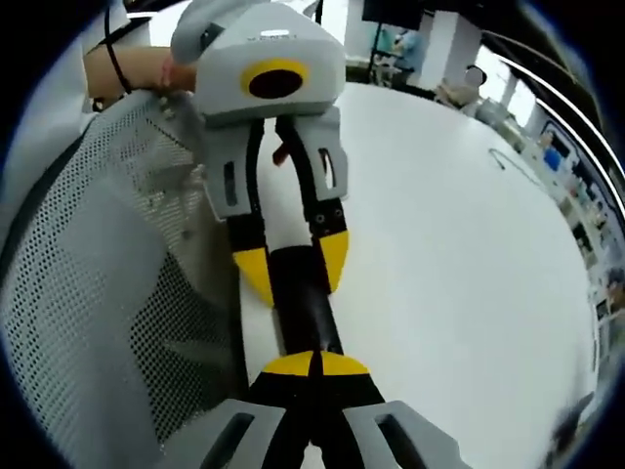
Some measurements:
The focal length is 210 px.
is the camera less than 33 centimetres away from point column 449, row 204 Yep.
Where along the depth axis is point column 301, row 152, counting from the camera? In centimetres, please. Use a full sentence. The depth of point column 301, row 152 is 12 centimetres.
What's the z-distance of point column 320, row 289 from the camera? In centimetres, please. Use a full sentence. The camera sees point column 320, row 289 at a depth of 15 centimetres.
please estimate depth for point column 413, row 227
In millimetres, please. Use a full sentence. Point column 413, row 227 lies at roughly 202 millimetres from the camera.
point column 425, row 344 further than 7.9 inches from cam Nope.
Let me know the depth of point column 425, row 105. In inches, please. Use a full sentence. Measured from the camera, point column 425, row 105 is 21 inches away.
